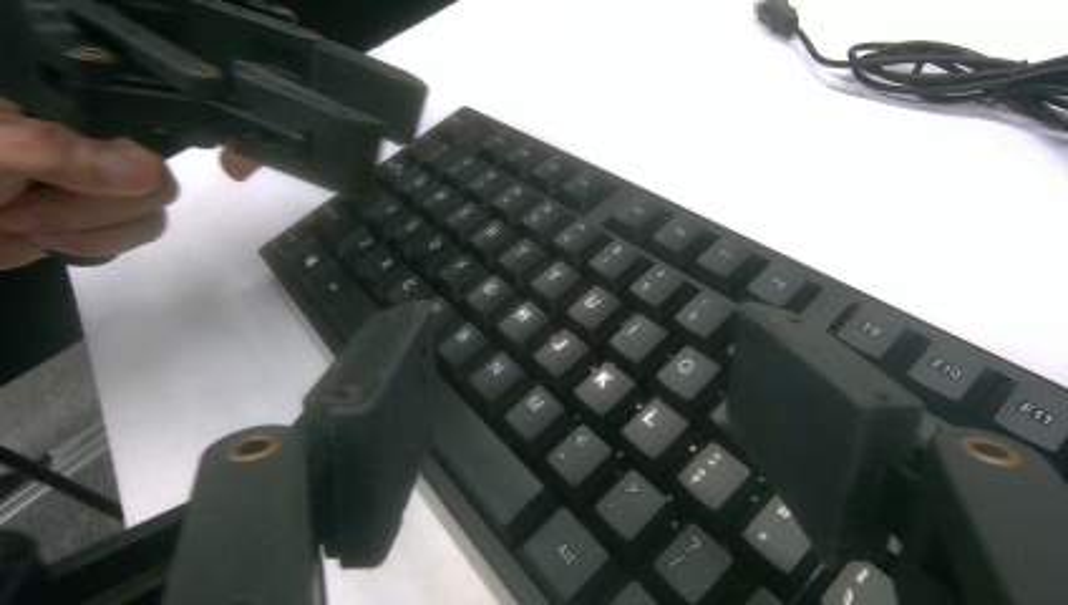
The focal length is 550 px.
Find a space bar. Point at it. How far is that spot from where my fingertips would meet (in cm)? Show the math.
Where the fingertips would meet: at (576, 334), depth ≈ 11.2 cm
Space bar: at (499, 485), depth ≈ 14.8 cm
Ahead = object depth - fingertip depth = 14.8 - 11.2 = 3.6 cm
Right of the fingertips ≈ -1.8 cm
Down from the fingertips ≈ 4.3 cm
Total distance = sqrt(ahead^2 + right^2 + down^2) = sqrt(3.6^2 + (-1.8)^2 + 4.3^2) = 5.9 cm
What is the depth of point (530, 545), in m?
0.135
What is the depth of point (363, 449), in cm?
6.9
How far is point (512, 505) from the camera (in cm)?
14.3
